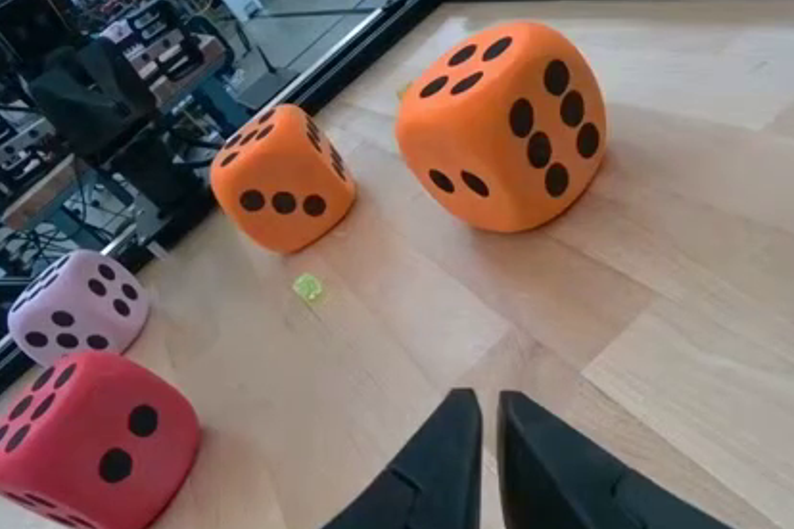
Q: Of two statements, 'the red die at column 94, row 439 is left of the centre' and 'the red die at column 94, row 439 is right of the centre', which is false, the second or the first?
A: The second
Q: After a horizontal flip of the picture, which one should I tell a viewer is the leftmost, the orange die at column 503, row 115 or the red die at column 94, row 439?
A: The orange die
